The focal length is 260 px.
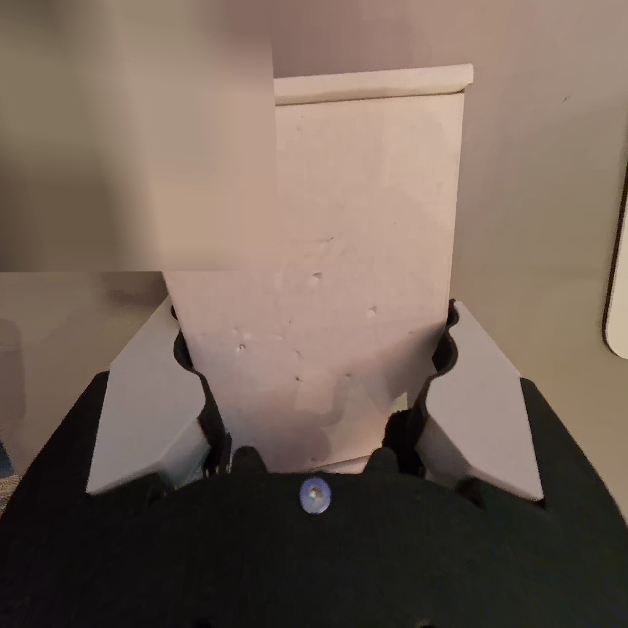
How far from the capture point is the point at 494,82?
0.141m

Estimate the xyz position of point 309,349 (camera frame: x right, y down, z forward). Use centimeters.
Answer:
(-0.2, 1.4, 10.4)

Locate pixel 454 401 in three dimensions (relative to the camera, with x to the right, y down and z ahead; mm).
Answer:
(39, 24, 73)

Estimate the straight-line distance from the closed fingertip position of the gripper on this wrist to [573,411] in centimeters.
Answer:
21.9

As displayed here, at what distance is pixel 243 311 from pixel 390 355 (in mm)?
62

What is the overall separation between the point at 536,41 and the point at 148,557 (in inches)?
9.83

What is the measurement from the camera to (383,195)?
0.295 feet

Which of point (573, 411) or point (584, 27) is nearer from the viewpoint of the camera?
point (584, 27)

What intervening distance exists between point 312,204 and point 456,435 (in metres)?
0.079

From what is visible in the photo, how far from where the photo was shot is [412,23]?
13.3cm

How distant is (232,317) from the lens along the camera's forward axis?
3.78 inches

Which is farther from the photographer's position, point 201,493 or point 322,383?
point 322,383

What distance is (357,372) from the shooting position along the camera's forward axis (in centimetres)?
11.1

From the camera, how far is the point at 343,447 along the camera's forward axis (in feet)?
0.404

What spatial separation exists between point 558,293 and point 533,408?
0.150 meters

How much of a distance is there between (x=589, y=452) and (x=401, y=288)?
0.245 m

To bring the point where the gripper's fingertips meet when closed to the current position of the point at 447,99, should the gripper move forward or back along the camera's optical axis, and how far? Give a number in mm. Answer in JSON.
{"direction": "back", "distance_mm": 69}

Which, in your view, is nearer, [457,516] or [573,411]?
[457,516]

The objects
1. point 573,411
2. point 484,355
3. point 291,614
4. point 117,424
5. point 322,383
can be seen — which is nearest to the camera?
point 291,614

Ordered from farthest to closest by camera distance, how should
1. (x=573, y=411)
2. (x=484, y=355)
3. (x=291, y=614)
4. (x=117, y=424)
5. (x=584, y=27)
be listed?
(x=573, y=411) > (x=584, y=27) > (x=484, y=355) > (x=117, y=424) > (x=291, y=614)

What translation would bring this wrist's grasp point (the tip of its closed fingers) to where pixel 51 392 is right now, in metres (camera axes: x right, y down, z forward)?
(-0.171, 0.066, 0.018)

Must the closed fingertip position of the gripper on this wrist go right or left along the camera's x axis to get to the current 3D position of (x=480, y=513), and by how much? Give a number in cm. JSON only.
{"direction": "right", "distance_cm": 3.0}

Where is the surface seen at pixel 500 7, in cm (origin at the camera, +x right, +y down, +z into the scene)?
(9.4, -15.5, 13.3)

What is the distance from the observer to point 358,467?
127mm

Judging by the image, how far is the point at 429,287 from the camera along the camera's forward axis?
10.4cm

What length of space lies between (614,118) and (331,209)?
0.624ft

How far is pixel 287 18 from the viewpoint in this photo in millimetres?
129
